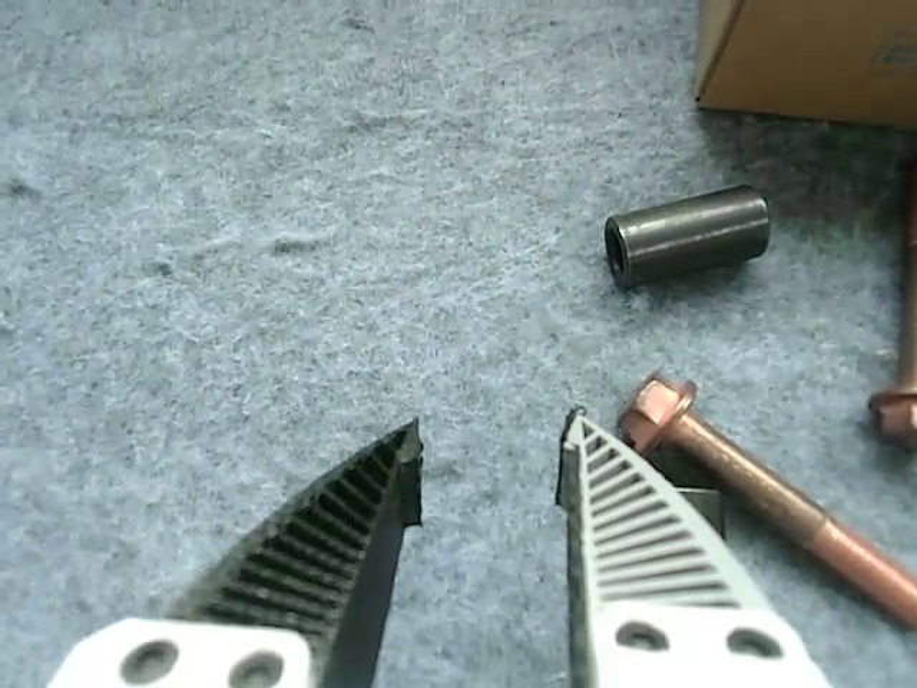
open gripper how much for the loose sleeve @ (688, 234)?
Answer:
1.7 cm.
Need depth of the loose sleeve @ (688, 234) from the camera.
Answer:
14.9 cm.
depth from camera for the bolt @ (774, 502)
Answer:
13.6 cm.
